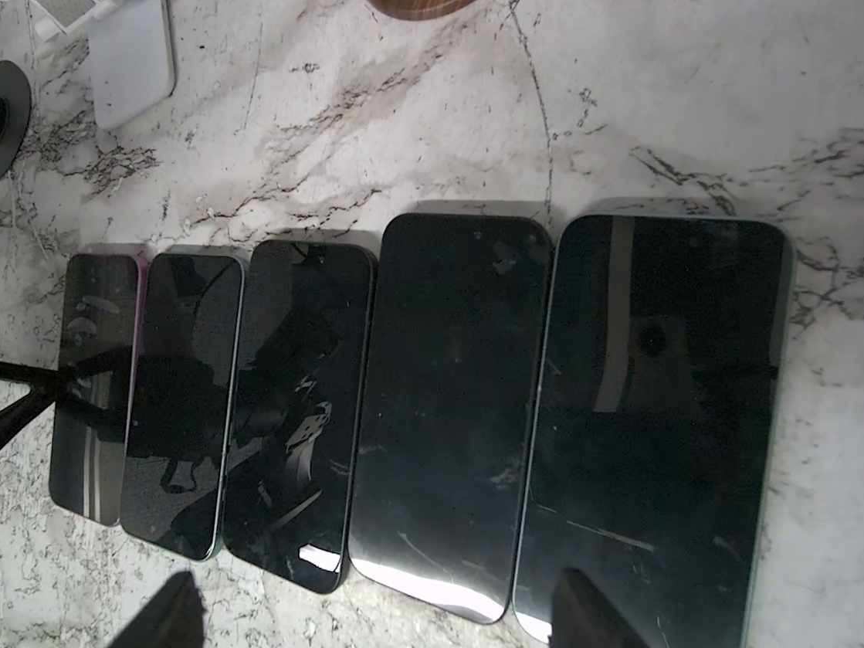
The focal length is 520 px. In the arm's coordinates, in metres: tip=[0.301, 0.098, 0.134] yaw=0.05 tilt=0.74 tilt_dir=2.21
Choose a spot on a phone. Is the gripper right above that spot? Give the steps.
Phone: at (463, 270)
Going straight down, the gripper lands at: (504, 486)
Offset right in the image ~ -0.012 m
Offset up in the image ~ 0.078 m
Image right, in the arm's axes = (cos(yaw), sin(yaw)) = (cos(0.05), sin(0.05)) = (0.999, 0.050)
Image up, in the arm's axes = (-sin(yaw), cos(yaw)) = (-0.050, 0.999)
Move = offset right * image right + offset up * image up = -0.012 * (0.999, 0.050) + 0.078 * (-0.050, 0.999) = (-0.016, 0.077) m
New position = tip + move = (0.301, 0.098) + (-0.016, 0.077) = (0.285, 0.175) m
Distance to move = sqrt((-0.016)**2 + 0.077**2) = 0.079 m
Lined up (within 0.02 m)? 0.079 >= 0.02, so no
